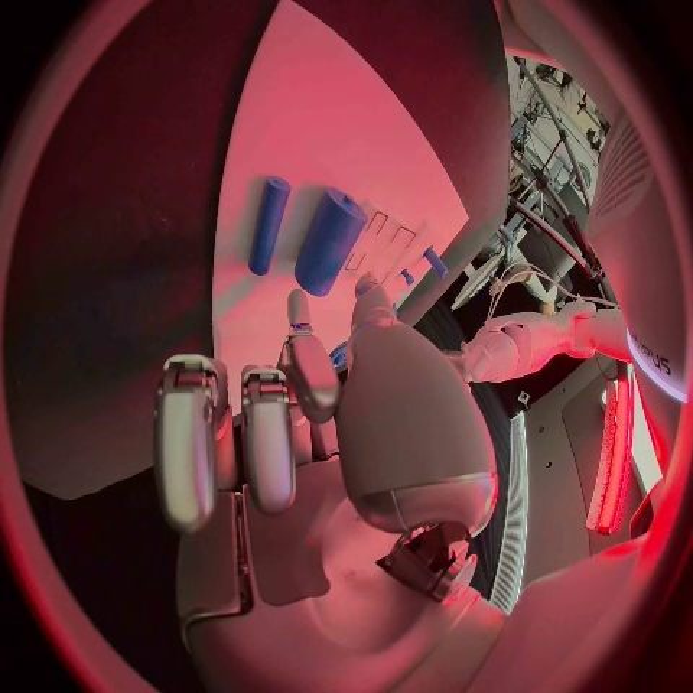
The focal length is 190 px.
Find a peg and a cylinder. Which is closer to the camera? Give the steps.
Peg: pixel (270, 224), depth: about 9.7 cm
Cylinder: pixel (329, 241), depth: about 11.9 cm
Comparison: 9.7 < 11.9
Answer: peg
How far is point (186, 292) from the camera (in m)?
0.107
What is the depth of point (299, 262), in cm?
13.8
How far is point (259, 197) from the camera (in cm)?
9.4
